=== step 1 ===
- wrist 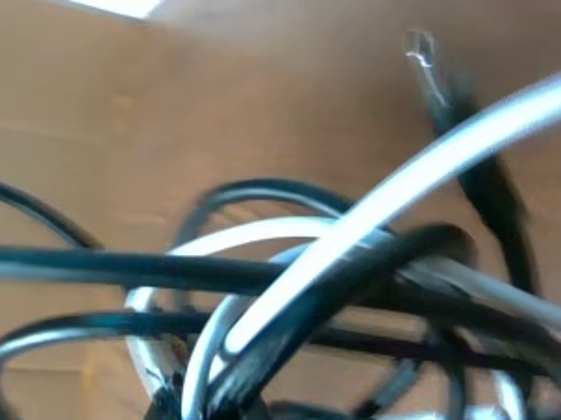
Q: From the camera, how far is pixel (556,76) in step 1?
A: 30.5 cm.
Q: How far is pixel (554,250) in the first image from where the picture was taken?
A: 29.3 cm.
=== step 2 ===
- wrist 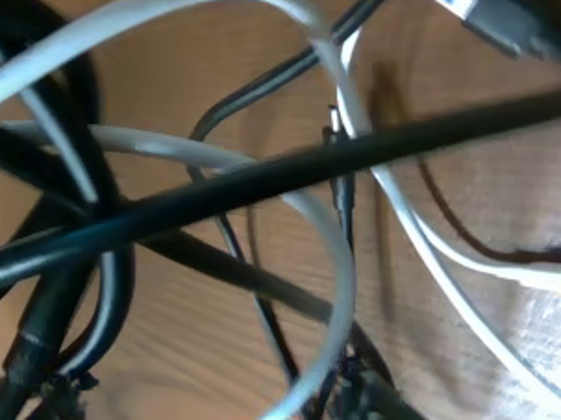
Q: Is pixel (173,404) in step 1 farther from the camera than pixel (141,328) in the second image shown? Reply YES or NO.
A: NO.
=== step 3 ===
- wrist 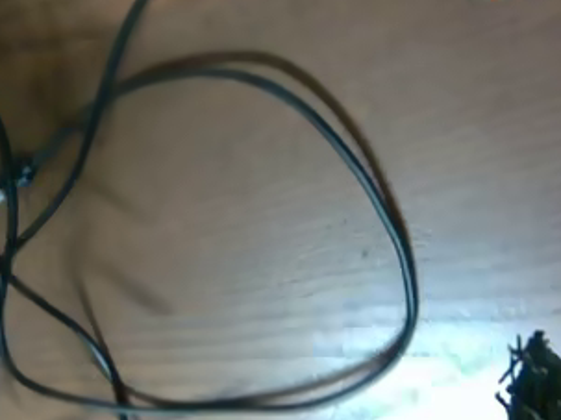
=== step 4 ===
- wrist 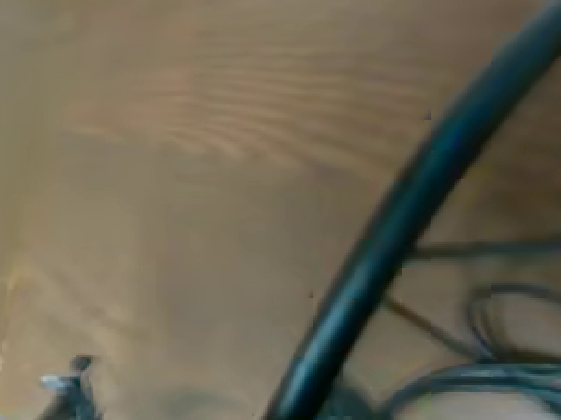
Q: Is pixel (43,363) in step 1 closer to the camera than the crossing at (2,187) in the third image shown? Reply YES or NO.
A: NO.
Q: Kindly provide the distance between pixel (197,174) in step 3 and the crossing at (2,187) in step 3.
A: 12.0 cm.
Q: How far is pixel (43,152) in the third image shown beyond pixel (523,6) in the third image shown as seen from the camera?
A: 7.4 cm.
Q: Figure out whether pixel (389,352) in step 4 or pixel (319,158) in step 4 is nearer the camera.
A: Pixel (389,352) in step 4.
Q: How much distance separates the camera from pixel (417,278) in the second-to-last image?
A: 25.6 cm.
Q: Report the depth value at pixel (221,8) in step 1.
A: 67.5 cm.
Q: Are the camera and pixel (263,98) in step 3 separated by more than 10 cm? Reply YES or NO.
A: YES.
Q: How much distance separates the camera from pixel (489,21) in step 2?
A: 16.9 cm.
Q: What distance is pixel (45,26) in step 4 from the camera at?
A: 84.1 cm.
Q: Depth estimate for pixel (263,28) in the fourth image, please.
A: 49.6 cm.
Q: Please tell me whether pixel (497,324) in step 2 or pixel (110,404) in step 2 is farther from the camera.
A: Pixel (110,404) in step 2.
